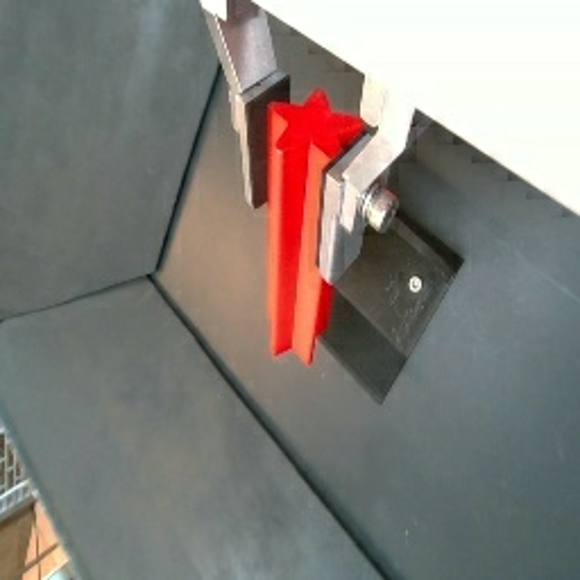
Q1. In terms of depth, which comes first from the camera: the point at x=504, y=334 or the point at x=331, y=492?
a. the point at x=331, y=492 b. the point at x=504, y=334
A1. b

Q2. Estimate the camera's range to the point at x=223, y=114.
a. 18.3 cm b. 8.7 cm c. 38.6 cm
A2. c

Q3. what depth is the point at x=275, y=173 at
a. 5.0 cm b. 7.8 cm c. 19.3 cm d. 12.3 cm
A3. d

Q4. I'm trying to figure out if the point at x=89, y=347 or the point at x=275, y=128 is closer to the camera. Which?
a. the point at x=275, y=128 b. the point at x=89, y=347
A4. a

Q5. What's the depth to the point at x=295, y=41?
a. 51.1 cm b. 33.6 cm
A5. b

